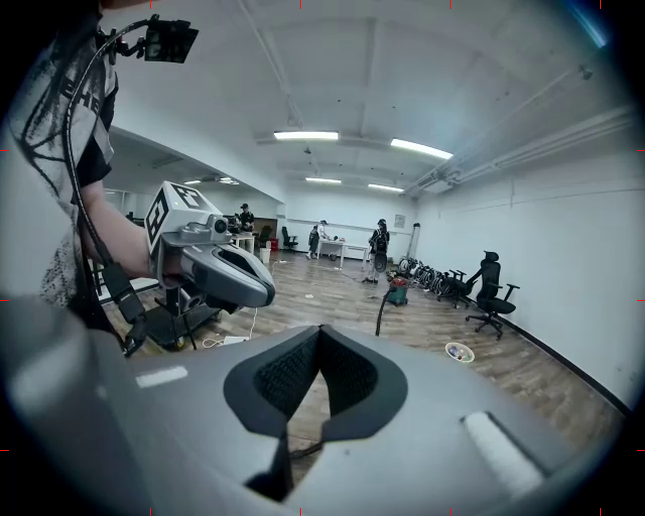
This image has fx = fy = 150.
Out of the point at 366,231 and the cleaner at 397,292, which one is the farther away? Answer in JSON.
{"answer": "point at 366,231"}

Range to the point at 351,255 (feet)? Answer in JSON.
{"answer_ft": 21.0}

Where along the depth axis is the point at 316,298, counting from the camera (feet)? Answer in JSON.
{"answer_ft": 7.8}

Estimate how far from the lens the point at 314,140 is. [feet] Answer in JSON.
{"answer_ft": 10.9}

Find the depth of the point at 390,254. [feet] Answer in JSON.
{"answer_ft": 20.1}

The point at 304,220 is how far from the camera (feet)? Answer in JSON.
{"answer_ft": 21.0}

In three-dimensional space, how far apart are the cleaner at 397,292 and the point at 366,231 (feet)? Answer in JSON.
{"answer_ft": 13.5}

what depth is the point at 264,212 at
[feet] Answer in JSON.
{"answer_ft": 19.5}

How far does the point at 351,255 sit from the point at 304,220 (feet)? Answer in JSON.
{"answer_ft": 8.2}

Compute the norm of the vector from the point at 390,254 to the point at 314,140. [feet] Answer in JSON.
{"answer_ft": 16.6}

